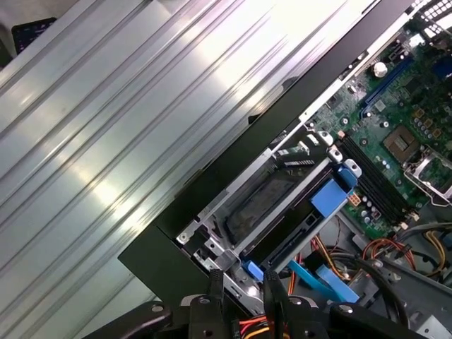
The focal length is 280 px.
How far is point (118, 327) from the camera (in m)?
0.090
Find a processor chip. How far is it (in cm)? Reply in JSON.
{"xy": [400, 143], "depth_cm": 37.7}
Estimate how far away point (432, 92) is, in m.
0.381
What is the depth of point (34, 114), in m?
0.345
